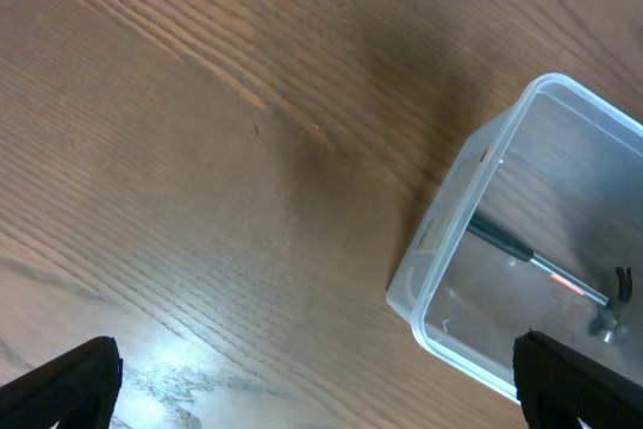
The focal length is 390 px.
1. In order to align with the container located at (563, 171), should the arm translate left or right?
right
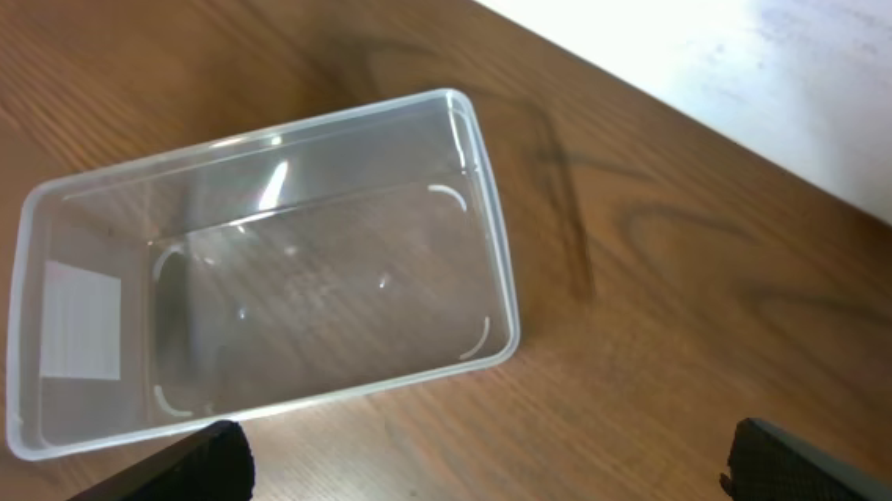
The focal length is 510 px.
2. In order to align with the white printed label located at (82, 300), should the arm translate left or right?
left
